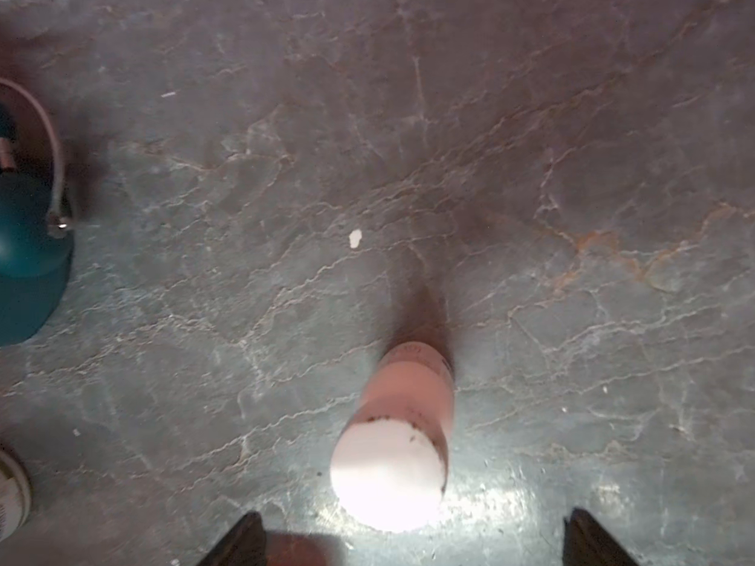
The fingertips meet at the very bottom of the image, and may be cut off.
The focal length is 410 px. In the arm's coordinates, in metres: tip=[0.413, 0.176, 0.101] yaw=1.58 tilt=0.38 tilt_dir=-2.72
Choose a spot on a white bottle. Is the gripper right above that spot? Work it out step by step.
White bottle: at (390, 456)
Where the gripper would land: (414, 499)
Error right in the image ≈ -0.007 m
Error up in the image ≈ 0.011 m
Image right, in the arm's axes = (cos(yaw), sin(yaw)) = (cos(1.58), sin(1.58)) = (-0.009, 1.000)
Image up, in the arm's axes = (-sin(yaw), cos(yaw)) = (-1.000, -0.009)
Move = error right × image right + error up × image up = -0.007 × (-0.009, 1.000) + 0.011 × (-1.000, -0.009) = (-0.011, -0.007) m
Target = tip + move = (0.413, 0.176) + (-0.011, -0.007) = (0.402, 0.169) m
Distance to move = √((-0.011)² + (-0.007)²) = 0.013 m
Lined up (within 0.02 m)? 0.013 < 0.02, so yes
